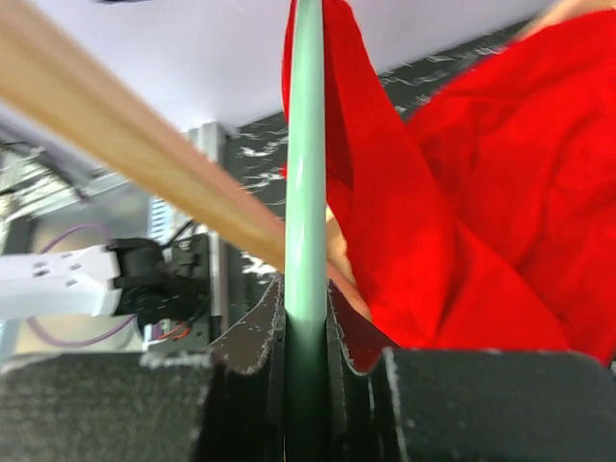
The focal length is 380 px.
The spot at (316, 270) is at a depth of 10.7 centimetres.
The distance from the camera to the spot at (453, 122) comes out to 40.8 centimetres.
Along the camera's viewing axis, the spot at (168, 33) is 49.2 centimetres out.
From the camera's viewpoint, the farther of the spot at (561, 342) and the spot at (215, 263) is the spot at (215, 263).
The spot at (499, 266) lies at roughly 36.0 centimetres from the camera.
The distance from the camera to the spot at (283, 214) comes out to 53.4 centimetres.
